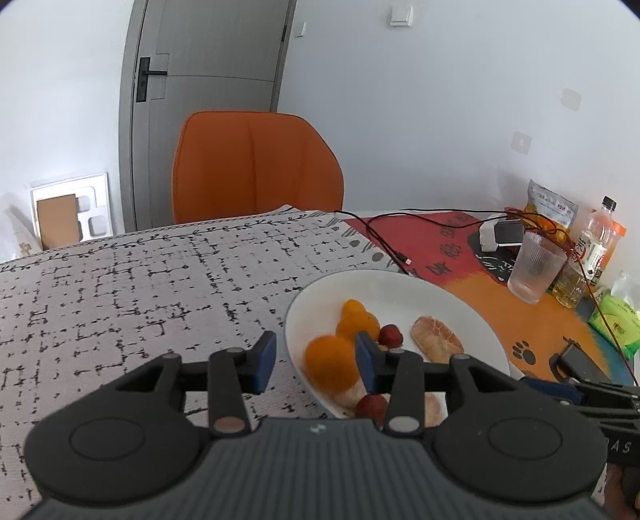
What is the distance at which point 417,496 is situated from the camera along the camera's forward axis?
38 mm

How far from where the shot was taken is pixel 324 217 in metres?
0.521

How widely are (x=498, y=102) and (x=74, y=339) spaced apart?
39.05 inches

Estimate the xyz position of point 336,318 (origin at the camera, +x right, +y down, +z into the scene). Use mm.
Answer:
(18, 49, 279)

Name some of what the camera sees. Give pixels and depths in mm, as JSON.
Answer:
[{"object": "plate", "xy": [400, 288], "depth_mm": 316}, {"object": "patterned cloth", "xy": [140, 300], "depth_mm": 266}, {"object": "round orange fruit", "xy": [330, 360], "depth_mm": 186}]

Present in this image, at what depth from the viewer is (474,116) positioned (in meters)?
0.698

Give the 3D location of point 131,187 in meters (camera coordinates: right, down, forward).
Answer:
(-0.984, -0.425, 1.317)

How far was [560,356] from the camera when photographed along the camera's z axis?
0.282 metres

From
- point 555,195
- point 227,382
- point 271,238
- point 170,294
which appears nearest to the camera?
point 227,382

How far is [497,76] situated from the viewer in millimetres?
594

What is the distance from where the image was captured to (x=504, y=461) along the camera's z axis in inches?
1.62

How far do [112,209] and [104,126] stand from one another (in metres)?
0.456

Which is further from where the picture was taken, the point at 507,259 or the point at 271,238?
the point at 507,259

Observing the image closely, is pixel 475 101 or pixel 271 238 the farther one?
pixel 475 101

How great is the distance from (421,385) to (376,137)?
1.111 m

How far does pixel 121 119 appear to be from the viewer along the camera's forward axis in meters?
1.098

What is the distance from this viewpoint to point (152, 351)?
0.217 meters

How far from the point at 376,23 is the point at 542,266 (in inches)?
42.62
